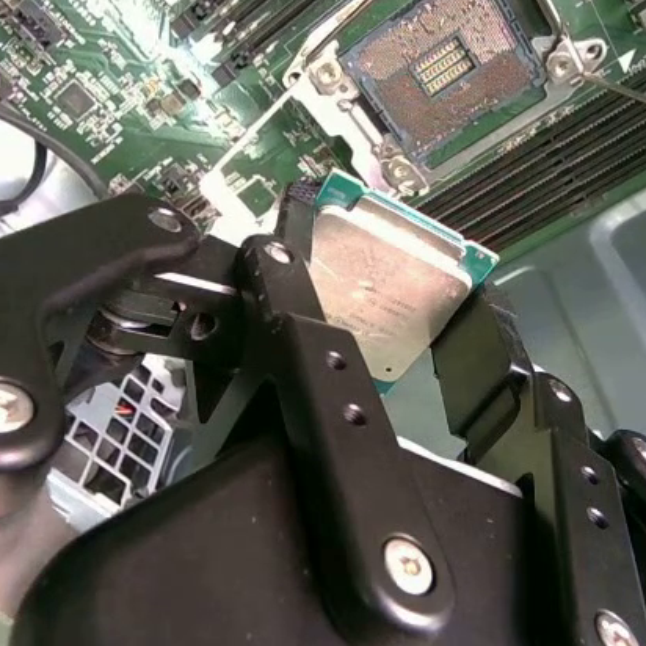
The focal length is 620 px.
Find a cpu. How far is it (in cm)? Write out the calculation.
Location: (386, 287)
Endpoints: (313, 216), (443, 326)
Span in the image = sqrt((443 - 313)**2 + (326 - 216)**2) = 170 px
Actual span ~ 4.2 cm
Distance = focal length * actual span / span in the image = 620 * 4.2 / 170 = 15.3 cm
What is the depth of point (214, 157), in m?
0.251
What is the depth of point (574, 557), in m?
0.079
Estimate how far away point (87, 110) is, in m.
0.241
